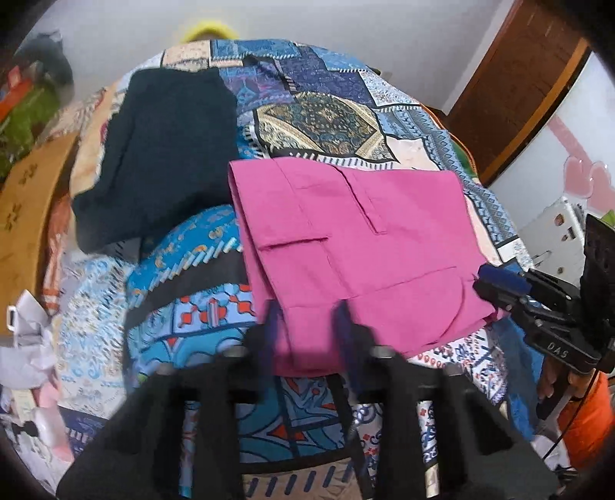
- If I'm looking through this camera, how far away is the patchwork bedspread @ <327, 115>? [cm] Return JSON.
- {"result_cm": 34.2}
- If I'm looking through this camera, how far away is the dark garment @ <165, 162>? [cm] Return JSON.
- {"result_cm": 24.1}
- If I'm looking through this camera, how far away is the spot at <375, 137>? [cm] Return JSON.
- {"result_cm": 38.4}
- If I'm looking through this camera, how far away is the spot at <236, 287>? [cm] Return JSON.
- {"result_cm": 14.7}
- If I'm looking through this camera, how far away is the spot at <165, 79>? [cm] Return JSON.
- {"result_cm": 26.6}
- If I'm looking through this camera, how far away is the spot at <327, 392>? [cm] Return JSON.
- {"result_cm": 10.9}
